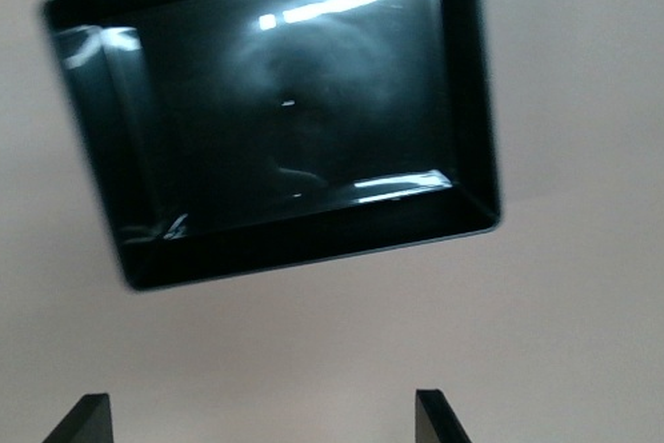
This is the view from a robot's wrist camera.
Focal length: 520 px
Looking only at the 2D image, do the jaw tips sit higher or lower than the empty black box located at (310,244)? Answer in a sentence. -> The jaw tips are lower in the 2D image.
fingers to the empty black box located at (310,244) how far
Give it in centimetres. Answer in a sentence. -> It measures 30.9 centimetres.
